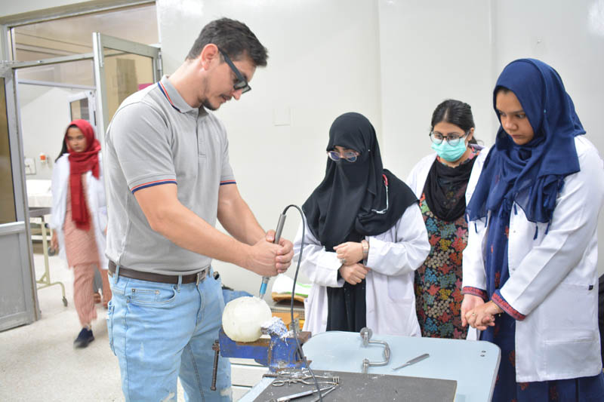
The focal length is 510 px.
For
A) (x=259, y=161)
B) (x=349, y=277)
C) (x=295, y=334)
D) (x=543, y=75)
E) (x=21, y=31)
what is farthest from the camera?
(x=21, y=31)

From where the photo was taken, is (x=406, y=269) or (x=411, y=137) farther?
(x=411, y=137)

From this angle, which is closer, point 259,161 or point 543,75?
point 543,75

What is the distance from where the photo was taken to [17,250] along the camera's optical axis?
3.96 m

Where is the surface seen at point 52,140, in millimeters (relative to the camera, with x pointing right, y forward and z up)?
(-3362, 6824, 814)

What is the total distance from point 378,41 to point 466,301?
2168 mm

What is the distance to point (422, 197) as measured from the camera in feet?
7.52

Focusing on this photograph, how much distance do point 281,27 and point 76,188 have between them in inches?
72.6

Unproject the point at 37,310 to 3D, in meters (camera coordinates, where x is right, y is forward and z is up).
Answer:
(-2.12, 4.05, -0.88)

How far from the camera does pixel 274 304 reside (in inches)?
129

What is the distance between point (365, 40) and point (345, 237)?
1.86m

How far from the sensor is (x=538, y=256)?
1454mm

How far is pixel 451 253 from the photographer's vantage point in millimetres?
2145

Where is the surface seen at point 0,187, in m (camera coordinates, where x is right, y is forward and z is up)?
(-2.37, 3.99, 0.11)

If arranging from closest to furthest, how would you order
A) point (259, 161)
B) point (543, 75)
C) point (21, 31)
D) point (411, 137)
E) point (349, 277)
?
point (543, 75), point (349, 277), point (411, 137), point (259, 161), point (21, 31)

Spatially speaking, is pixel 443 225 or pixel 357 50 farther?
pixel 357 50

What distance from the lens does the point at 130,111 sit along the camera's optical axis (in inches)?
49.1

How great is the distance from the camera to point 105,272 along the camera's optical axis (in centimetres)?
374

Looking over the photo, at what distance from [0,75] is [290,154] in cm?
228

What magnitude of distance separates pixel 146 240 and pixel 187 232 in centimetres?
17

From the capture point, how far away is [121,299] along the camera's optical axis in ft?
4.30

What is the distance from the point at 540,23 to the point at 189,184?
2.52 m

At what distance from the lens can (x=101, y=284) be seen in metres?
4.23
